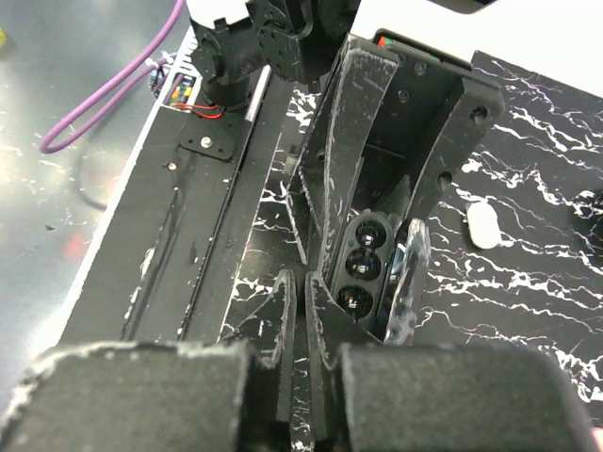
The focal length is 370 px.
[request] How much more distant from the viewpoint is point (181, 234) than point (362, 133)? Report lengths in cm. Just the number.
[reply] 28.4
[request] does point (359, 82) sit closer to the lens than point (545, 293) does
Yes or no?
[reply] yes
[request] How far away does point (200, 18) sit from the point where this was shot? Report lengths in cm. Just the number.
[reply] 36.7
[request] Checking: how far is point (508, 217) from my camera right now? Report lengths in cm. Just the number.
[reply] 55.8
